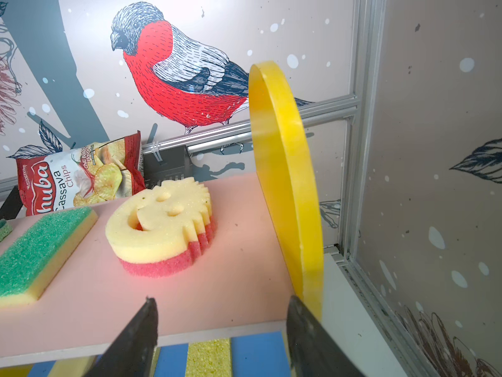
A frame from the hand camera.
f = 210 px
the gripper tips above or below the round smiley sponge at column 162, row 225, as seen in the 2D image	below
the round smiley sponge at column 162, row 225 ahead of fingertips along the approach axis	9.0 cm
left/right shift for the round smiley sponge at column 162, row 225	5.1 cm left
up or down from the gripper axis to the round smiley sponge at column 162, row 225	down
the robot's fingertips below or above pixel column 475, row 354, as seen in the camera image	above
